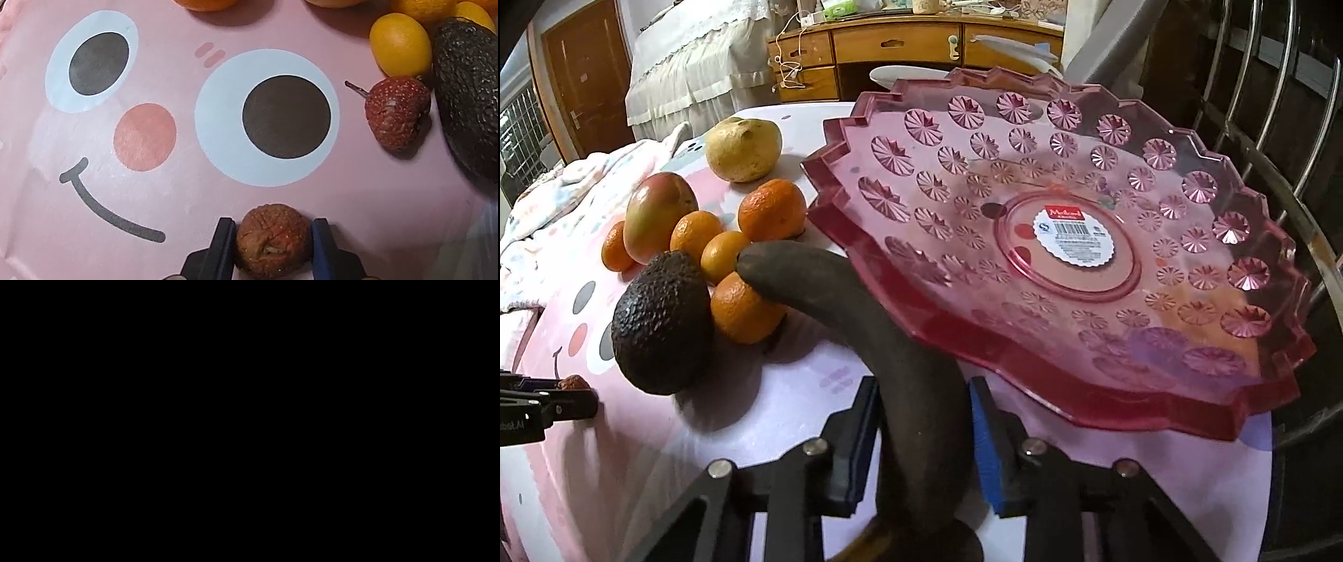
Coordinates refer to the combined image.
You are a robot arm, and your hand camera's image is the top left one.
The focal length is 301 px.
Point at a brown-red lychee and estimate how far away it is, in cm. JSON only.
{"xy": [273, 242], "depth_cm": 10.4}
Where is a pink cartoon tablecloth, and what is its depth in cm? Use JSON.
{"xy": [122, 212], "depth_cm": 13.3}
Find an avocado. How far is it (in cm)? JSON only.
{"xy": [491, 104], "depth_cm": 9.8}
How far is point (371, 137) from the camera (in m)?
0.14
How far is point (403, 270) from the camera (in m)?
0.13
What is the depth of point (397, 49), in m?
0.12
